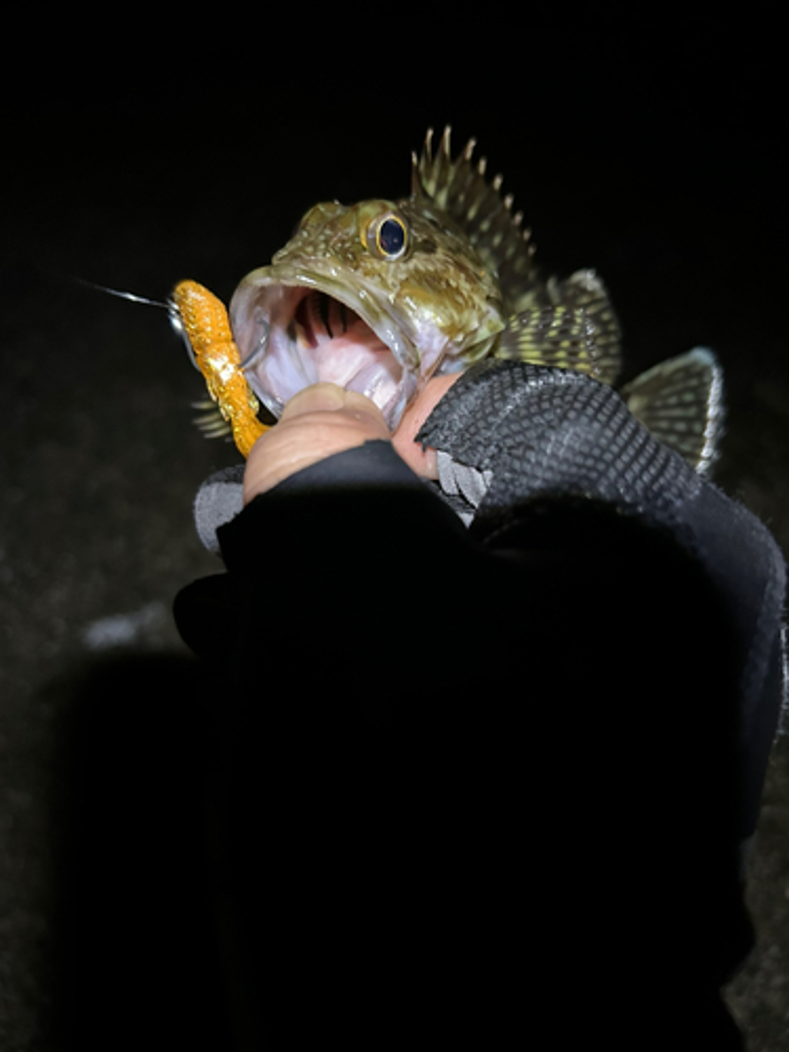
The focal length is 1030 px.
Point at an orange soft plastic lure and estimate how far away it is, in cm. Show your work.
Pixel: (219, 360)
Edge pixels: (186, 282), (253, 444)
Size in pixels = sqrt((253 - 186)^2 + (444 - 282)^2) = 175 px
Real size ≈ 4.3 cm
Depth = focal length * real size / size in pixels = 1030 * 4.3 / 175 = 25.3 cm
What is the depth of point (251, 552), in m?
0.203
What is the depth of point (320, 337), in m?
0.258
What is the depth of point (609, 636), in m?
0.198
